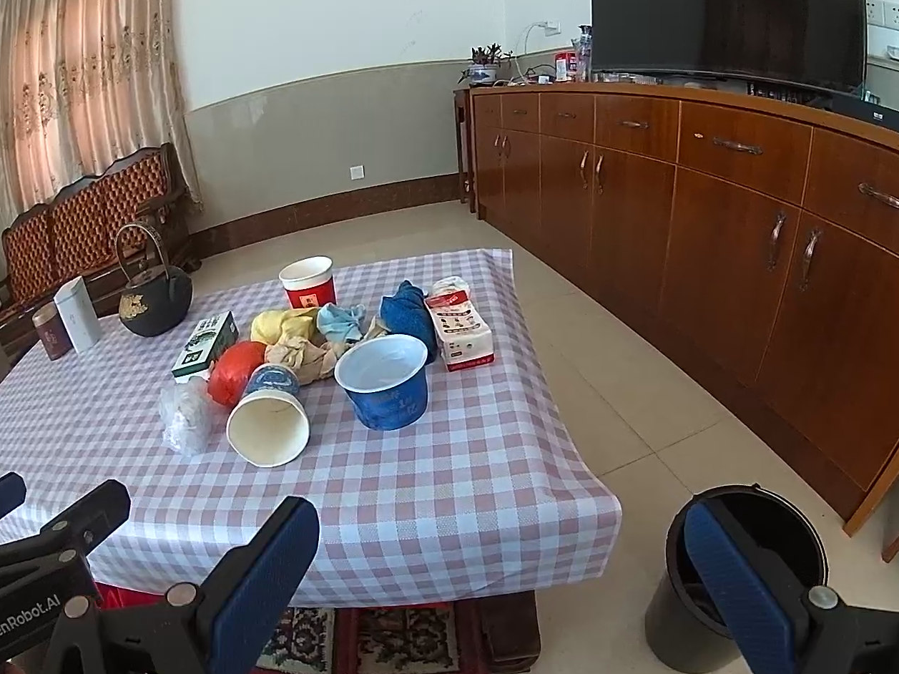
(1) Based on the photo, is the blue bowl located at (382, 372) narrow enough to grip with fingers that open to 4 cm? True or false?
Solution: false
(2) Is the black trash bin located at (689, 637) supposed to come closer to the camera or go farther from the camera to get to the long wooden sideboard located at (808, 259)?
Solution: farther
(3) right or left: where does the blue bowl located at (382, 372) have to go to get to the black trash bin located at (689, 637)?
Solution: right
